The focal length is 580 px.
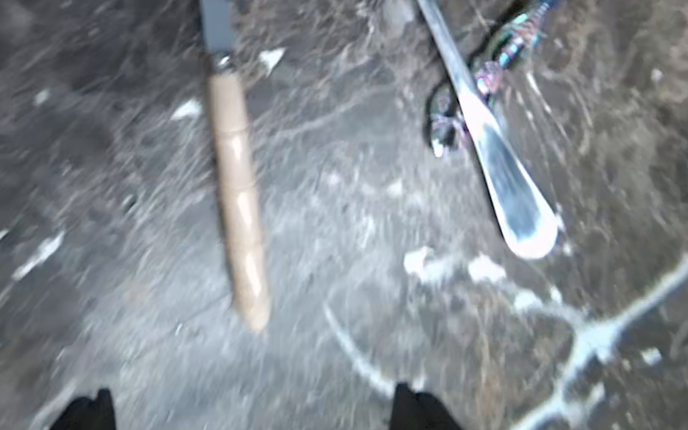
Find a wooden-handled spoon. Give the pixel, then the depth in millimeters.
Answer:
[236,179], 169 millimeters

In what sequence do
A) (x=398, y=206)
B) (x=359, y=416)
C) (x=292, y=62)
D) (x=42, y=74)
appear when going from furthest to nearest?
(x=359, y=416) > (x=398, y=206) > (x=292, y=62) > (x=42, y=74)

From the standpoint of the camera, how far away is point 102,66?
0.497 feet

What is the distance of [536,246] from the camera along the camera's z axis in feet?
0.704

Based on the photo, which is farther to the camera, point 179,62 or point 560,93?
point 560,93

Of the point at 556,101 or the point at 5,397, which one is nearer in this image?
the point at 5,397

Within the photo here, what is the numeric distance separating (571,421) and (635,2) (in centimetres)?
14.2

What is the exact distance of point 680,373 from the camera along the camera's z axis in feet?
0.836

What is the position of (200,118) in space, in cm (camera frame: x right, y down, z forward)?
(-4.3, -2.7, 16.5)

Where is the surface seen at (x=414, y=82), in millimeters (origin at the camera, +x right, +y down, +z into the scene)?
(21, -39, 183)

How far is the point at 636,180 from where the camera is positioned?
0.221m

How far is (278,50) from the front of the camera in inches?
6.54

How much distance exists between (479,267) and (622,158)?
6.0 cm

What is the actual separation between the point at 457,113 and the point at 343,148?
0.038 m

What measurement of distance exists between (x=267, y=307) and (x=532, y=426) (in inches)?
4.42

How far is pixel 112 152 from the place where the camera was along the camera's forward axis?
161mm

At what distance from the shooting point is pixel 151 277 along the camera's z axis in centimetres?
17.7

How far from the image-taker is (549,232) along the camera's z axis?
0.214 meters
